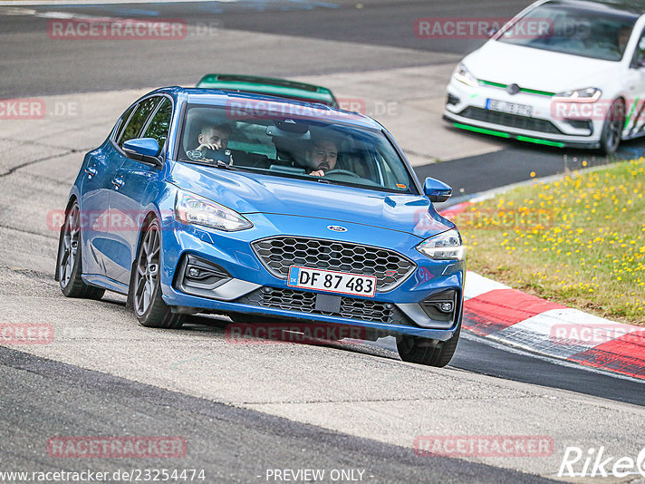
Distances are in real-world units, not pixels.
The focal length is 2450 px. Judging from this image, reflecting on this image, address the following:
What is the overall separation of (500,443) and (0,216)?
48.6 feet

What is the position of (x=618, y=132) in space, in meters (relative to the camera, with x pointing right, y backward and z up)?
(4.46, -36.95, 1.64)

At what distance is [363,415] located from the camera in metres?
12.4

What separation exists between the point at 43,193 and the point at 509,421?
1645 centimetres

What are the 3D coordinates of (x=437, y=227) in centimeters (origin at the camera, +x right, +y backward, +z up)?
(76, -1631, 9)

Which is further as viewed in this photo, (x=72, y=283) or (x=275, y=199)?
(x=72, y=283)

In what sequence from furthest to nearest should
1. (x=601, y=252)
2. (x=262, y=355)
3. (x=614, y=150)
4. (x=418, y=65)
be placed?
(x=418, y=65)
(x=614, y=150)
(x=601, y=252)
(x=262, y=355)

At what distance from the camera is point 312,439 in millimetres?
11406

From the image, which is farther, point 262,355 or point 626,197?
point 626,197

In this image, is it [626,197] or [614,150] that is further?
[614,150]

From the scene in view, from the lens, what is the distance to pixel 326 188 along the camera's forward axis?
54.5ft

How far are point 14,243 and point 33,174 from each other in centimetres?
630

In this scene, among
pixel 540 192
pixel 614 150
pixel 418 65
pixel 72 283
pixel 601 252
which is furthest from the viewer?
pixel 418 65

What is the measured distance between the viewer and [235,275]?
15.1 metres

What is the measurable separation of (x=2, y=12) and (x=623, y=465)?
4282cm

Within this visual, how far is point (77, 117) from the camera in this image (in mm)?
36364

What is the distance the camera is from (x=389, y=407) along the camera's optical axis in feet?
42.0

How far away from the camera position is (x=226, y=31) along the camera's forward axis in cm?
5390

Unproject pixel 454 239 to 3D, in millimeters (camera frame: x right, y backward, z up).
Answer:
(879, -16346, 15)

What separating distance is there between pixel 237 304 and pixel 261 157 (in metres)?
2.22

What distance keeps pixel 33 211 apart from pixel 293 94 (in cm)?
346

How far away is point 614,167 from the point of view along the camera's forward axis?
33856 mm

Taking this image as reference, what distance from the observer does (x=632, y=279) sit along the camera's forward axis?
23.3 m
